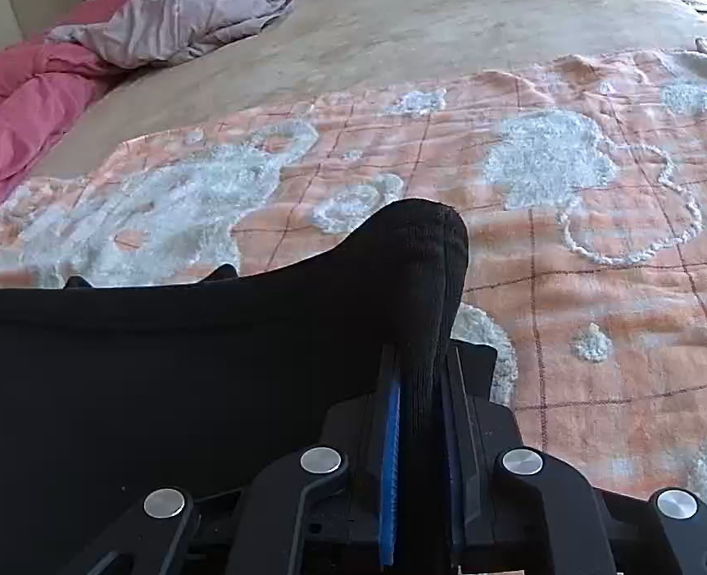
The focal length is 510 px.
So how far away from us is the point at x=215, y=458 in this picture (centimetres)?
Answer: 15.4
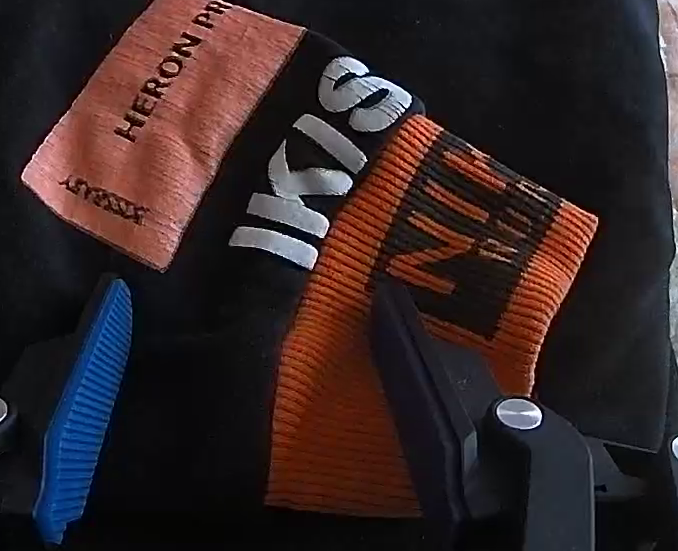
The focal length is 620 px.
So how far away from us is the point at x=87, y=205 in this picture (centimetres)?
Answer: 11.7
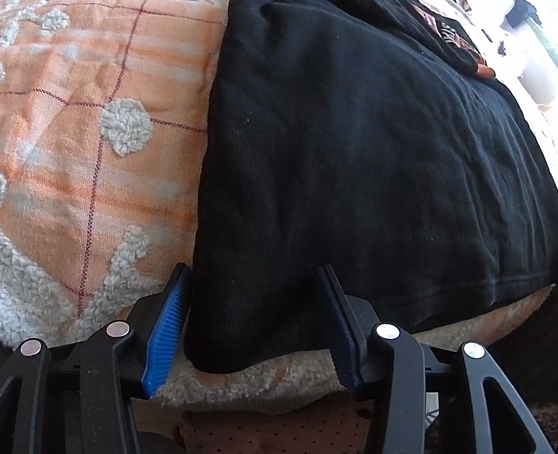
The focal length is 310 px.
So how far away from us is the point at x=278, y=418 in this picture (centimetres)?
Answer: 34.2
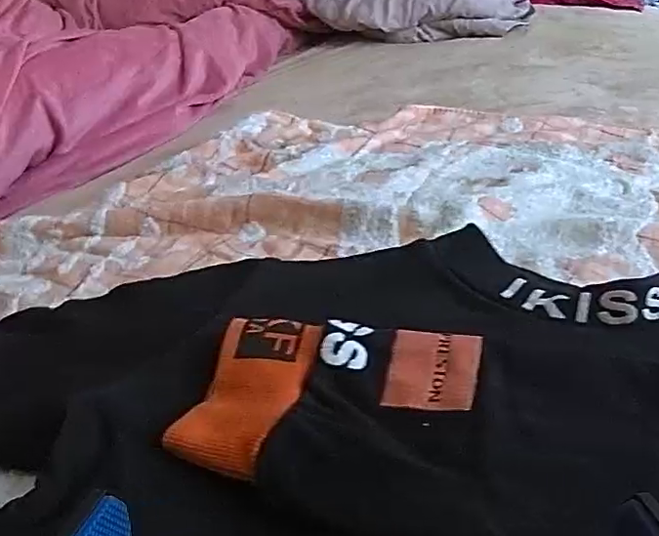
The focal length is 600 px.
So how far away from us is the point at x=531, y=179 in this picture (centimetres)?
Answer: 45.2
